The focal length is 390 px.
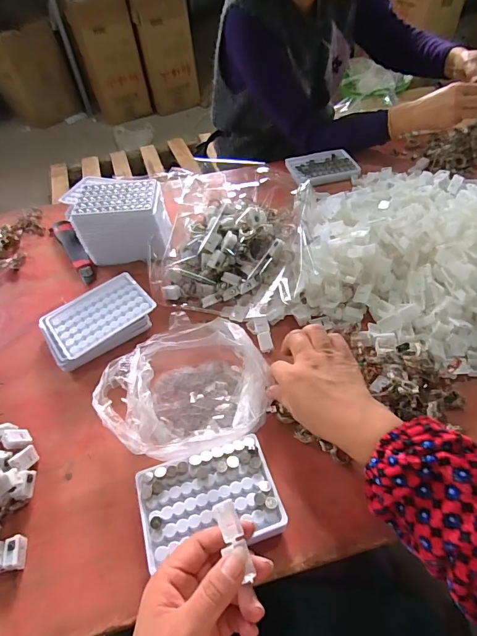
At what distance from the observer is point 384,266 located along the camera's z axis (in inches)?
21.64

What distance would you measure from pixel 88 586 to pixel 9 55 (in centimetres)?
253.4

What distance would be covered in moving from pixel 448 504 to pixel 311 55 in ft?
2.981

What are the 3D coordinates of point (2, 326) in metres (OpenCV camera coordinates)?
(-0.358, 0.013, 0.595)

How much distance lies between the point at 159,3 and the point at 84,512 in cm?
230.0

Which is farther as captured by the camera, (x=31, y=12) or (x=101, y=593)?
(x=31, y=12)

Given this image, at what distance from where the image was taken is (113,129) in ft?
7.000

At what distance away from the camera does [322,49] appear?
2.873 feet

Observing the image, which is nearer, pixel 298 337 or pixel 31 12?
pixel 298 337

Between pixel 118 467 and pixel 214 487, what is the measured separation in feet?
0.381

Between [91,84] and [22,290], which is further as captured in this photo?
[91,84]

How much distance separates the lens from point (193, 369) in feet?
1.676

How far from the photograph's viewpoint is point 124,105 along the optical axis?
225.3 centimetres

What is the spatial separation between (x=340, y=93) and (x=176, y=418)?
2.169 meters

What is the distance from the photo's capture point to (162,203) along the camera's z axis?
0.650 m

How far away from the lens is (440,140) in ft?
2.662

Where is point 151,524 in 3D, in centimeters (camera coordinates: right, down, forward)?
(-8.0, 19.1, 36.3)

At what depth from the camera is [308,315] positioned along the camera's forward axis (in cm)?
54.7

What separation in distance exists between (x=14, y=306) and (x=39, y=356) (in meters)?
0.128

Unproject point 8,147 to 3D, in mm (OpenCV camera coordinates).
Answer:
(-1240, -917, 2112)

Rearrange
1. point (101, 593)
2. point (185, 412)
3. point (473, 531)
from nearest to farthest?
point (473, 531) < point (101, 593) < point (185, 412)

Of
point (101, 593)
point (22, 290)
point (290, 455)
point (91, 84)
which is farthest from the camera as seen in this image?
point (91, 84)

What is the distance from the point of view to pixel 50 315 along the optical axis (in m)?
0.549
